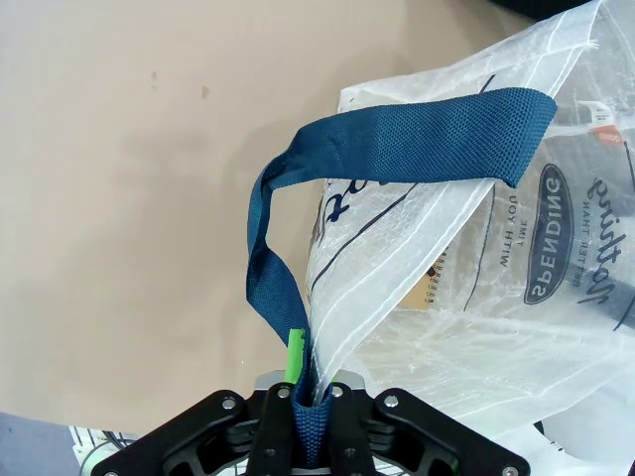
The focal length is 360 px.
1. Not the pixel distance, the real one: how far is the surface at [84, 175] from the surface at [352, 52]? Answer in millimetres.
315 mm
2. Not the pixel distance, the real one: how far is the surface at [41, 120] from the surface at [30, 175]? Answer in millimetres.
58 mm
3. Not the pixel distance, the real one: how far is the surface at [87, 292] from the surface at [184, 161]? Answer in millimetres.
170 mm
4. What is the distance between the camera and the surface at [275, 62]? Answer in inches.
13.5 in
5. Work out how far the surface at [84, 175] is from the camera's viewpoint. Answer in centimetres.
30.8 cm
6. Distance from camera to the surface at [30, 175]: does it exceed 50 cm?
No
